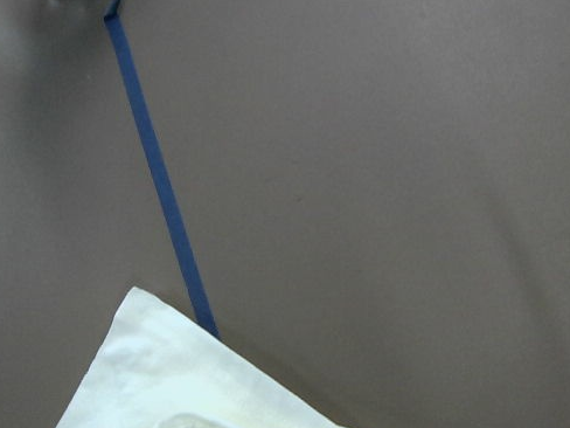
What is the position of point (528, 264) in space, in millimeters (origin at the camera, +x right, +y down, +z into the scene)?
(119, 25, 266)

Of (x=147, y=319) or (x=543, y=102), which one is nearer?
(x=543, y=102)

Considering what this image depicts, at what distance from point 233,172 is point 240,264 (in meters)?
0.05

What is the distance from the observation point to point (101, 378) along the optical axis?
1.042 feet

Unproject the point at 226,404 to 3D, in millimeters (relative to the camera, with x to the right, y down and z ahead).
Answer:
(-32, 102, 295)

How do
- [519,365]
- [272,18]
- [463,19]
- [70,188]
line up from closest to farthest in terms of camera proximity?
[519,365]
[463,19]
[272,18]
[70,188]

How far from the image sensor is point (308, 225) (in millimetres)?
296

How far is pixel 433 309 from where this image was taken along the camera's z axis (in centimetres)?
27.5

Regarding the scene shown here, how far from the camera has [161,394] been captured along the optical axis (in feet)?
1.00

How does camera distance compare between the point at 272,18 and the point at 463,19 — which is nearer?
the point at 463,19

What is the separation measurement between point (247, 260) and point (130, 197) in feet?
0.27

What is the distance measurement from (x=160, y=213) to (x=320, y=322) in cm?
11.3

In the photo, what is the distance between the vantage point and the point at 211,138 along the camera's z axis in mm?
315

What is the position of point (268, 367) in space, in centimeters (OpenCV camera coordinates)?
(-0.9, 8.3, 29.5)

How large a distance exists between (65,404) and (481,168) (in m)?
0.27

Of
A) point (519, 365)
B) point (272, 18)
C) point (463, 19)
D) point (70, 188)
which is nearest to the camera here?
point (519, 365)

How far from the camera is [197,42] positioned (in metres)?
0.32

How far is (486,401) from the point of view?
26.5 cm

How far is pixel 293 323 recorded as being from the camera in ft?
0.96

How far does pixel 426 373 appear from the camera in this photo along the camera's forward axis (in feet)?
0.90

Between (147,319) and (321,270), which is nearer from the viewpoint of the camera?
(321,270)

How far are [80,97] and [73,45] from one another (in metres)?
0.04
